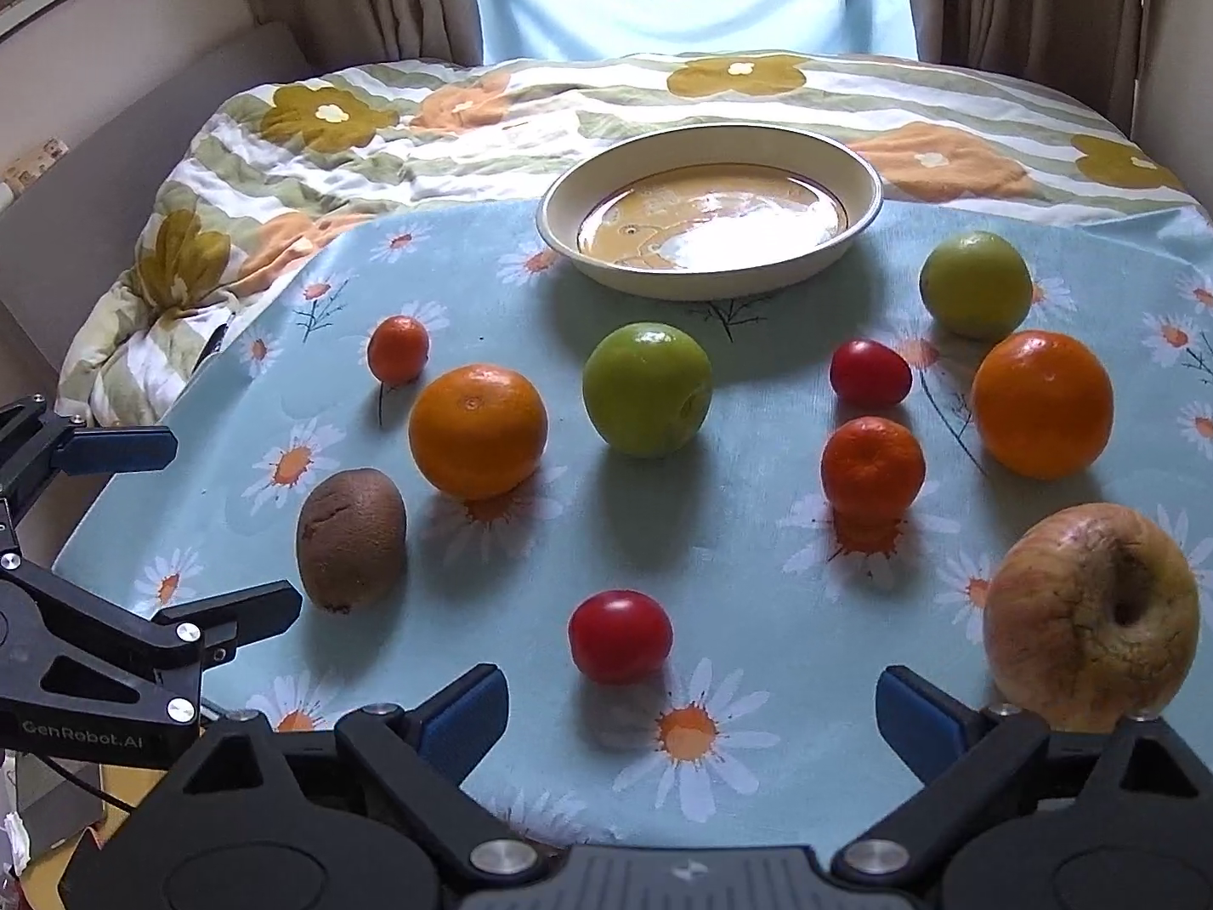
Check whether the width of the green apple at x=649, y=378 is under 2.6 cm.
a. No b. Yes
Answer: a.
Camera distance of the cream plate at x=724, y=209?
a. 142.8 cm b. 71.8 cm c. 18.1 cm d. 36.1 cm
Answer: d.
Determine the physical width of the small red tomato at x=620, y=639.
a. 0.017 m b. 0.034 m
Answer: b.
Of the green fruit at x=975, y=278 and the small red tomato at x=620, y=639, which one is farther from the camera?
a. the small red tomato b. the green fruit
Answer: b.
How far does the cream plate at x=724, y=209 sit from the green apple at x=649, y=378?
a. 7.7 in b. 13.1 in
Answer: a.
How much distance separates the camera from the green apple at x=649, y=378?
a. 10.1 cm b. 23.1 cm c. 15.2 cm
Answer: b.
